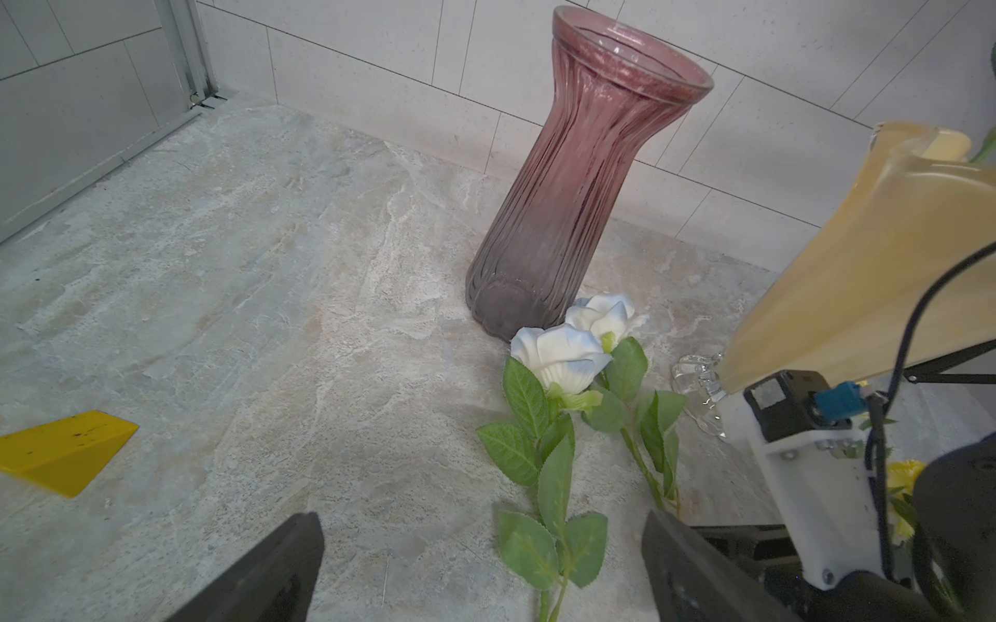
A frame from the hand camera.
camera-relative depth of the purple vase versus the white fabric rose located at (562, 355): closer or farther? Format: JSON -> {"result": "closer"}
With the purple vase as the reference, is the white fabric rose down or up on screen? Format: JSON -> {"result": "down"}
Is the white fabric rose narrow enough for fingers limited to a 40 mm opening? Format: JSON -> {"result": false}
